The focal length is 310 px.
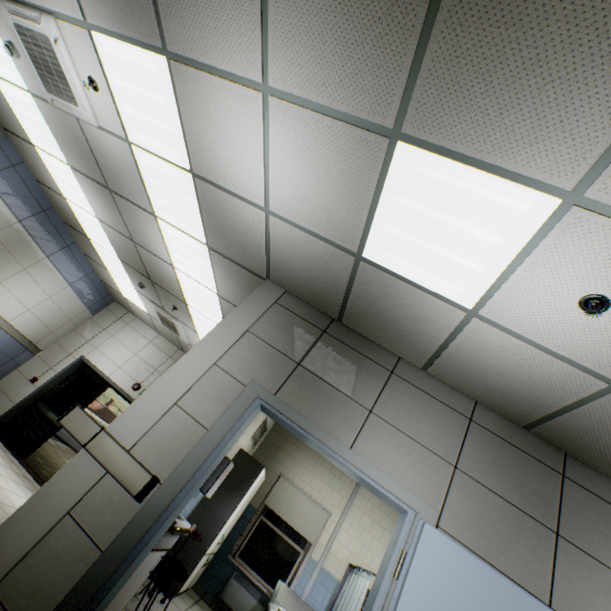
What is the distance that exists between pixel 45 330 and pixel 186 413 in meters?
7.83

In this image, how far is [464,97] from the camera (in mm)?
1563

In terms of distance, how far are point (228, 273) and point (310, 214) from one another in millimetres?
1895

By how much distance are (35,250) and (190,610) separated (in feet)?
25.0

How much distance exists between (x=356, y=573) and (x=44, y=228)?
30.4ft

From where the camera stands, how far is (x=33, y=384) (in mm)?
7633

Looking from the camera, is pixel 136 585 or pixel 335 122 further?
pixel 136 585

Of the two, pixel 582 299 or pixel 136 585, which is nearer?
pixel 582 299

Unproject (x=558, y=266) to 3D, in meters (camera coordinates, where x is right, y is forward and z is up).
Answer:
(1.50, 1.81, 0.23)

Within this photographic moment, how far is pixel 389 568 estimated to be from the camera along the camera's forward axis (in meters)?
2.15

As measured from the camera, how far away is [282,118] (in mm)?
2221

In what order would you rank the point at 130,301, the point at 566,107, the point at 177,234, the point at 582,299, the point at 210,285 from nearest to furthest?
the point at 566,107, the point at 582,299, the point at 177,234, the point at 210,285, the point at 130,301

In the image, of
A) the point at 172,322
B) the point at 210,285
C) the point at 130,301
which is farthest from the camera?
the point at 130,301

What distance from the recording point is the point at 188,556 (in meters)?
4.70

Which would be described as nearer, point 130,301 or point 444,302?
point 444,302

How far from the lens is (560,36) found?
126 cm

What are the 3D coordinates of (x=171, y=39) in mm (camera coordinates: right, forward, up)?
(-1020, 2324, 2023)

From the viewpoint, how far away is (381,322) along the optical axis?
3.02 meters

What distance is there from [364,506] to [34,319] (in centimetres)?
902

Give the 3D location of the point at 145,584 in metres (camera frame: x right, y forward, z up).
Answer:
(-2.21, 4.21, -3.85)

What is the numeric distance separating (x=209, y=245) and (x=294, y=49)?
2.54 m

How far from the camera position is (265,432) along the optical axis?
23.6ft

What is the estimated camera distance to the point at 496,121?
1.55 meters
